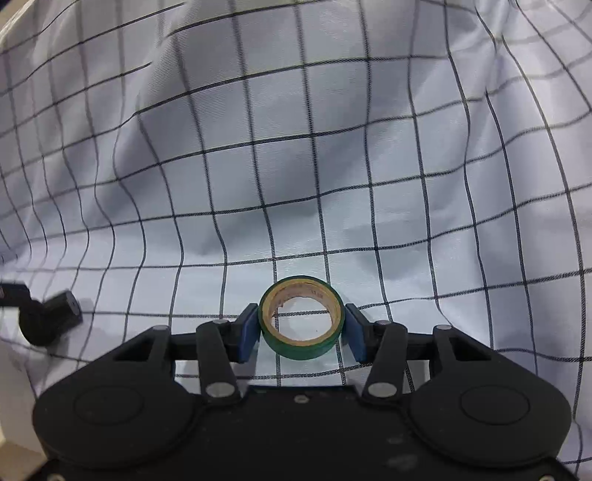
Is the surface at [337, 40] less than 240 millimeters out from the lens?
yes
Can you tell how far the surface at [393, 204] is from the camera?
approximately 162 millimeters
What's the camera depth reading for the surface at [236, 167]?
approximately 161 millimeters
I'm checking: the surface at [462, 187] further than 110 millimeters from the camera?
yes
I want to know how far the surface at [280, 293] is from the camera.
approximately 147 millimeters
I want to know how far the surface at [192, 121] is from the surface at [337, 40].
approximately 96 millimeters
